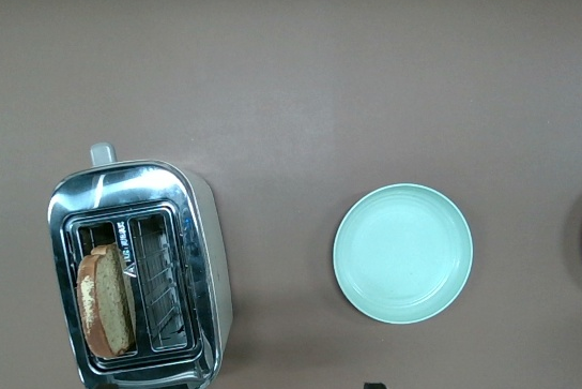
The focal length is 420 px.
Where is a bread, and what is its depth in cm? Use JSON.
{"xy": [105, 289], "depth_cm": 39.2}
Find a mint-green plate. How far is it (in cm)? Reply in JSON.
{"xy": [401, 254], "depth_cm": 59.9}
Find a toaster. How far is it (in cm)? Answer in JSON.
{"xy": [150, 208], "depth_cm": 41.0}
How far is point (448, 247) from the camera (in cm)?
59.6
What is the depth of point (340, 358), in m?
0.617
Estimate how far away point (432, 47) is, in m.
0.579
